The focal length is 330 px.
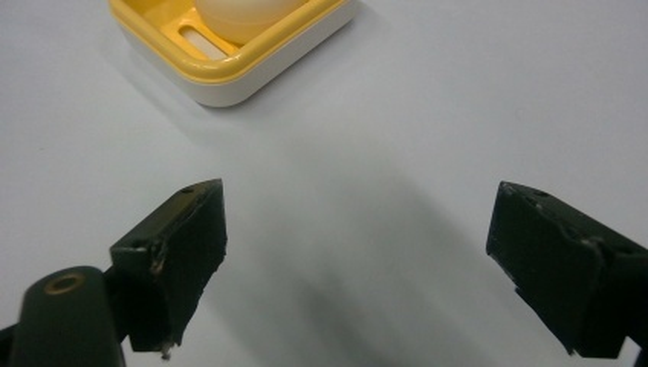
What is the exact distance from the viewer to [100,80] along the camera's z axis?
194mm

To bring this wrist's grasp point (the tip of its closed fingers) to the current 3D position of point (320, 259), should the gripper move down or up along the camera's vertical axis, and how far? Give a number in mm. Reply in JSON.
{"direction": "down", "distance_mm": 30}

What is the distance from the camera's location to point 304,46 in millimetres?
193

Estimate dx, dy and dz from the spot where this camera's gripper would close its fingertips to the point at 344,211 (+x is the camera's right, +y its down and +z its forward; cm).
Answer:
(0.2, 0.8, 5.8)

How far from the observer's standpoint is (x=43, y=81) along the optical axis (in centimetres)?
19.0

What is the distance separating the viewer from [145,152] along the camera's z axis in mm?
176

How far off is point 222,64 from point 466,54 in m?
0.165

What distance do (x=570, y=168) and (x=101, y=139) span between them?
266 mm

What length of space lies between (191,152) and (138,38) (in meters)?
0.065

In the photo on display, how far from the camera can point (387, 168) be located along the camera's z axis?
0.184m

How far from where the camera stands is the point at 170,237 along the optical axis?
67mm

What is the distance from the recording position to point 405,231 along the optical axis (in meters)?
0.169

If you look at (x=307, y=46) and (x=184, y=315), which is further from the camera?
(x=307, y=46)

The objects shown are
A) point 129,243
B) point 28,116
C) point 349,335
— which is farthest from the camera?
point 28,116

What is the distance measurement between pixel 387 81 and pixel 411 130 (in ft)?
0.125

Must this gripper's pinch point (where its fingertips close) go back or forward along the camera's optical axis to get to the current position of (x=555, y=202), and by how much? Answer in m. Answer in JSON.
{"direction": "back", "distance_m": 0.035}

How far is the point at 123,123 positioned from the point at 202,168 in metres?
0.054

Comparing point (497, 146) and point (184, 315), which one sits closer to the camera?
point (184, 315)

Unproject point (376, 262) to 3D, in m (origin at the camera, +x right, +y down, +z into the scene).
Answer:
(0.026, 0.038, 0.161)

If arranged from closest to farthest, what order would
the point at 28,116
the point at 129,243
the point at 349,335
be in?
1. the point at 129,243
2. the point at 349,335
3. the point at 28,116

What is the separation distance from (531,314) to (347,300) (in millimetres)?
88

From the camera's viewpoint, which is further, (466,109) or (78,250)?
(466,109)

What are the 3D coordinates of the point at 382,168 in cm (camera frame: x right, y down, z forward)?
(3.3, -0.8, 18.3)

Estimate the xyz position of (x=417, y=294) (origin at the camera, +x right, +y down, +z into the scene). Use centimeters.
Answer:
(4.5, 5.2, 15.6)

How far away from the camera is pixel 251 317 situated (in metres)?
0.146

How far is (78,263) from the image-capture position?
0.492ft

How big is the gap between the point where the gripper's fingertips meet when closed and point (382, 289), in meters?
0.064
